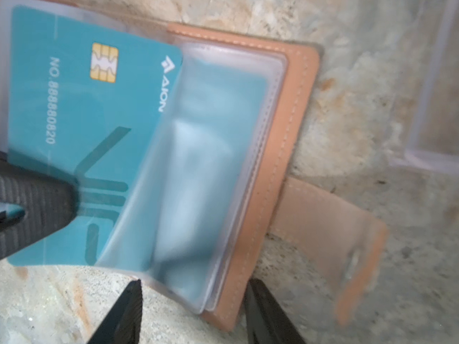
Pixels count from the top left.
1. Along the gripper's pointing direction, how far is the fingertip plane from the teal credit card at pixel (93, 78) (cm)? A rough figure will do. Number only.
2
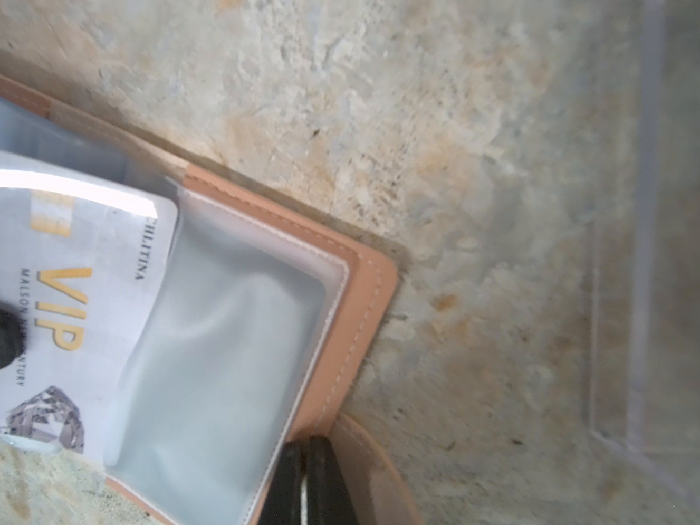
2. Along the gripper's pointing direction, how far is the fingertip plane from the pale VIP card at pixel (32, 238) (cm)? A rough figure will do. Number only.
2
